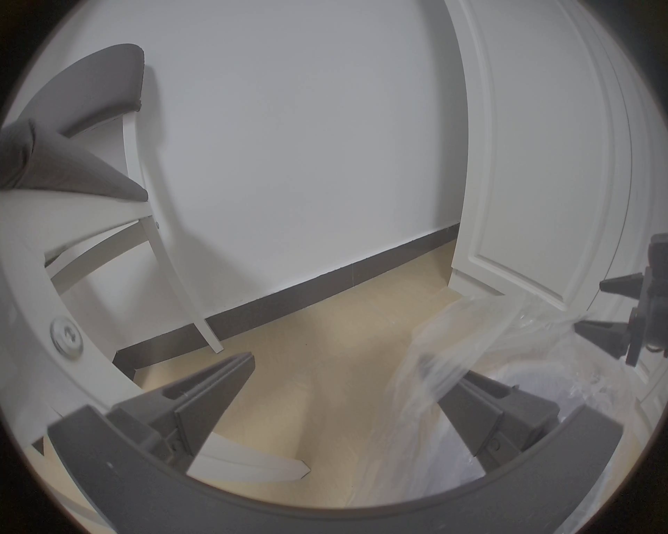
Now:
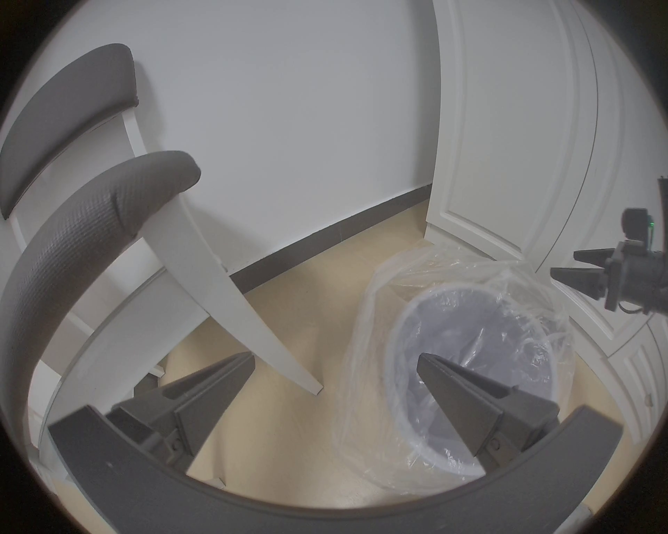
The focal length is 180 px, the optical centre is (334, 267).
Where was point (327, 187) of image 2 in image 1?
[340, 223]
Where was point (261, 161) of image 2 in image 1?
[265, 187]
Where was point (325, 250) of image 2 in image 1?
[333, 295]
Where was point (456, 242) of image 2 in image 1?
[487, 292]
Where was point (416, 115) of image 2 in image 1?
[438, 150]
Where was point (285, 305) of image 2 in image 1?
[278, 357]
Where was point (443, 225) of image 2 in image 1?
[471, 272]
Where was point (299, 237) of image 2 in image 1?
[304, 278]
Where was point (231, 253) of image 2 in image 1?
[224, 288]
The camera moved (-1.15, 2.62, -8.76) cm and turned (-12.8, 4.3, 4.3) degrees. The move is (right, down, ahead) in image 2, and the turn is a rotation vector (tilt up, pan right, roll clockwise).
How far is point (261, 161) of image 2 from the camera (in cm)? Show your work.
In image 1: (265, 187)
Lens distortion: too large to triangulate
Depth by eye: about 39.8 cm
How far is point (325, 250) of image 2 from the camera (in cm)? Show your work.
In image 1: (333, 295)
Lens distortion: small
Corrected for the turn = (333, 295) rotated by (12.8, -4.3, -4.3) degrees = (320, 255)
Disparity in x = 320 - 325 = -5 px, too small to triangulate
Depth by eye: about 68.9 cm
